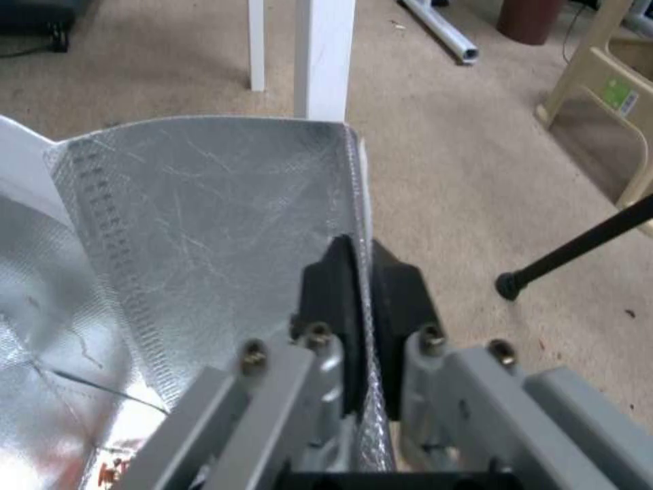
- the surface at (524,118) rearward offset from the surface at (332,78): 58.0 cm
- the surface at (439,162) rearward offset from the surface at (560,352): 22.4 cm
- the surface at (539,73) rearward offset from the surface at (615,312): 52.1 cm
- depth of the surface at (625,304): 46.9 cm
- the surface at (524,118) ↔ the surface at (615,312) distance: 44.6 cm
